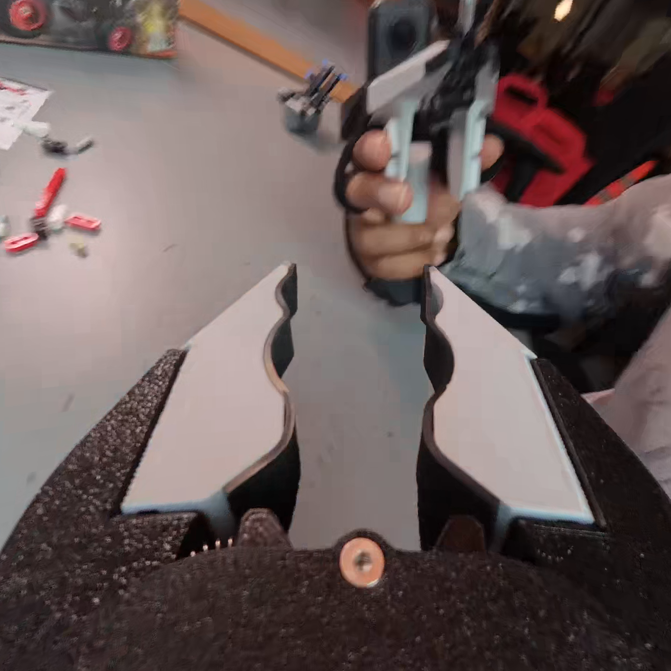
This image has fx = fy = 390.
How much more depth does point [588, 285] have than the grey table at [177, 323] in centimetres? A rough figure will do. 10
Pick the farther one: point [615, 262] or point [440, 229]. point [615, 262]
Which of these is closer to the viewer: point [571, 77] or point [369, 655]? point [369, 655]
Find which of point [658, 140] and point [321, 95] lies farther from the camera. point [658, 140]
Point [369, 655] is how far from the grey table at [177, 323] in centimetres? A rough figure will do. 22
